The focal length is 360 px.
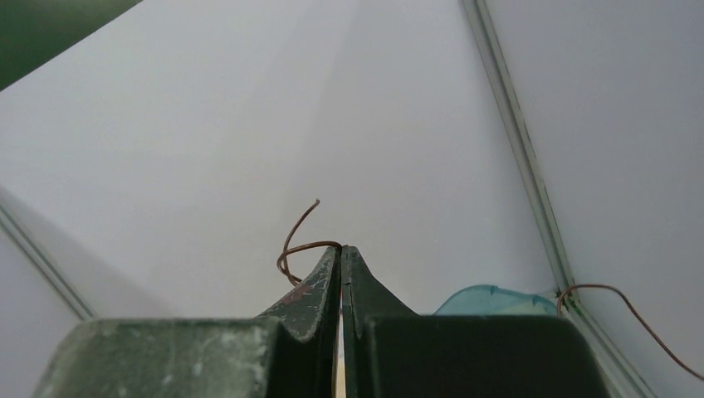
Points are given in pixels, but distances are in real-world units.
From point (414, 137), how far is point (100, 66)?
70.5cm

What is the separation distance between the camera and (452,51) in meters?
0.695

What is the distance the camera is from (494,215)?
801mm

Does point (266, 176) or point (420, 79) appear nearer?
point (420, 79)

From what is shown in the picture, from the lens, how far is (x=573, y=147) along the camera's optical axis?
58.5cm

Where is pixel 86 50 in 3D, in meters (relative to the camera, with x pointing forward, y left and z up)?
(0.773, 0.579, 0.328)

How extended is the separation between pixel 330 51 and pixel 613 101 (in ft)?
1.615

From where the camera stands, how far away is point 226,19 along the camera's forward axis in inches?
28.34

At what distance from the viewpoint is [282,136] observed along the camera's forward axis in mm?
789

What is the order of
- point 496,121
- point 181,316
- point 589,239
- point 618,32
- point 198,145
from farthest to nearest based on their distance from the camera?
point 181,316 > point 198,145 > point 496,121 > point 589,239 > point 618,32

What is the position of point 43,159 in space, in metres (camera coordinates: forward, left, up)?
(0.870, 0.758, 0.103)

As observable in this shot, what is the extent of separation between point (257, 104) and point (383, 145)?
11.26 inches

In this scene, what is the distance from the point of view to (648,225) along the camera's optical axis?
480 mm

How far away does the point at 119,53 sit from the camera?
0.768 m

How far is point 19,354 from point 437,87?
1.146m

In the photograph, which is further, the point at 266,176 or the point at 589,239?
the point at 266,176

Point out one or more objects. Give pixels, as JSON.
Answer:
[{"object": "single strand", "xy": [311, 244]}]

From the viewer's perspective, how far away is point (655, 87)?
387 mm
